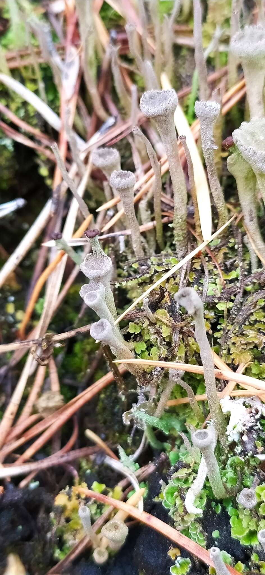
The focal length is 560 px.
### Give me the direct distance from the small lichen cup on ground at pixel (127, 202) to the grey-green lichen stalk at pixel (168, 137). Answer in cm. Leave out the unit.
1.1

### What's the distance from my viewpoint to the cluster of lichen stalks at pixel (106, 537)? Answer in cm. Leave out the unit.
6.7

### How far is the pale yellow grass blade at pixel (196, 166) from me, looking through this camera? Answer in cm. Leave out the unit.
8.6

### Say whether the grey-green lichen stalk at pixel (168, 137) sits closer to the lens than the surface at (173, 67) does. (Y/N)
Y

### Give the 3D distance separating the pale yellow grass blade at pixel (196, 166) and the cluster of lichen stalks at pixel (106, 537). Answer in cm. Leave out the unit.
5.4

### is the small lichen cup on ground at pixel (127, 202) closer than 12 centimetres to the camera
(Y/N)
Y

